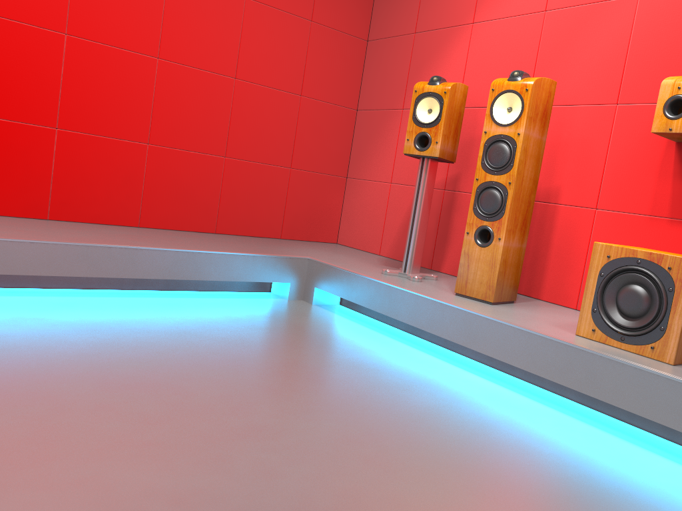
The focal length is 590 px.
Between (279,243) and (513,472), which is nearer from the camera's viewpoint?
(513,472)

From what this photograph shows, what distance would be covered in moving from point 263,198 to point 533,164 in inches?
76.5

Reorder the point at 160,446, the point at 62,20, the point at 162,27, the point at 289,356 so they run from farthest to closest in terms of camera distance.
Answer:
the point at 162,27, the point at 62,20, the point at 289,356, the point at 160,446

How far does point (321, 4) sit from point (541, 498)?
352cm

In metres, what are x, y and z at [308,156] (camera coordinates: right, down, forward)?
(-0.23, -0.70, 4.18)

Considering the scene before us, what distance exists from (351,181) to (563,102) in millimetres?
1737

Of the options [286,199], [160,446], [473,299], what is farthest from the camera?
[286,199]

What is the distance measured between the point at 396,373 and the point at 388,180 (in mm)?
2033

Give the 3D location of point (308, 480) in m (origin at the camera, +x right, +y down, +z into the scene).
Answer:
(-0.07, 0.51, 1.34)

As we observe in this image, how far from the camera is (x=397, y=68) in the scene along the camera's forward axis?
403 centimetres

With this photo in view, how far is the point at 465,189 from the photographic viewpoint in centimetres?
350

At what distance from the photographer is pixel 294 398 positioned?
1833 millimetres

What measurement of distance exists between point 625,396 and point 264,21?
3.07 m

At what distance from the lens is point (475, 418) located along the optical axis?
6.24 feet

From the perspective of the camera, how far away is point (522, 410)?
6.71 ft

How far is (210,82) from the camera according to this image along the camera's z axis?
144 inches

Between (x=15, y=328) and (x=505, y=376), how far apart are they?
1885 mm

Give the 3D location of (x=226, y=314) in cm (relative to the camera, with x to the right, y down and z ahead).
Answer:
(-54, 28, 278)

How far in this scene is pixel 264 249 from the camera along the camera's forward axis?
3.41 m

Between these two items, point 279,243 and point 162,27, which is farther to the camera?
point 279,243

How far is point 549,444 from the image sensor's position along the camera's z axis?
5.83 feet

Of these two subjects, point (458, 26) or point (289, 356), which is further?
point (458, 26)

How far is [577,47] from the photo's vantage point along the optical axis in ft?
9.73
